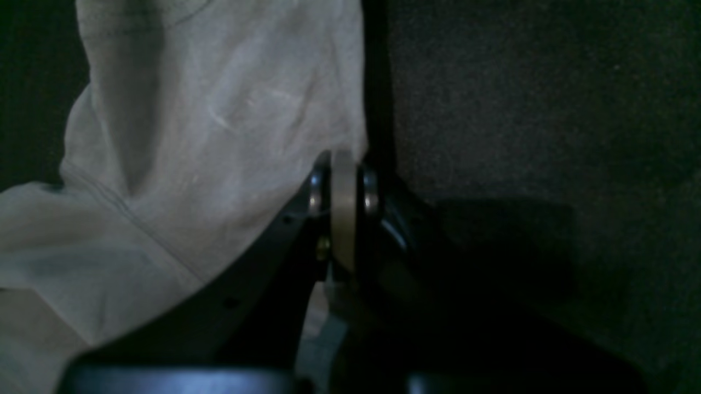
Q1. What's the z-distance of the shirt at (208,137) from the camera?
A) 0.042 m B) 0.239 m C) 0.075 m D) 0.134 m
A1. D

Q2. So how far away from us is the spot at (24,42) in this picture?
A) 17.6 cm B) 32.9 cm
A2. A

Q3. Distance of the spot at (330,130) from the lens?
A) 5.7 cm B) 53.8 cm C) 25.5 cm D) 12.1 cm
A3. D

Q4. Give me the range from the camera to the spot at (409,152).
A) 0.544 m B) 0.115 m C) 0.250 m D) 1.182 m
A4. B

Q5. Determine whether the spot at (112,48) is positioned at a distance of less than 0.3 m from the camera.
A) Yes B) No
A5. A

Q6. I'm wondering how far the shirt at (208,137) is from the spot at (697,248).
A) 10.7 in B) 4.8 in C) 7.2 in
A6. C

